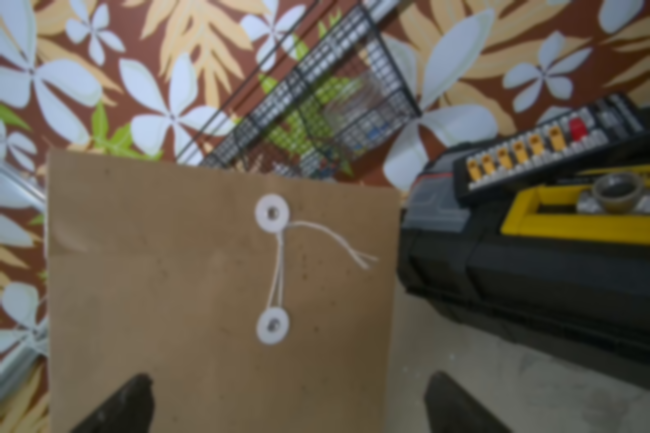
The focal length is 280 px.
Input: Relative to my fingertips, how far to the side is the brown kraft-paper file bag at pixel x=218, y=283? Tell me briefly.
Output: Should be 4.2 cm left.
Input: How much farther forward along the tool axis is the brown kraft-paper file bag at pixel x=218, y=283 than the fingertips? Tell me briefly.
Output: Close to 7.2 cm.
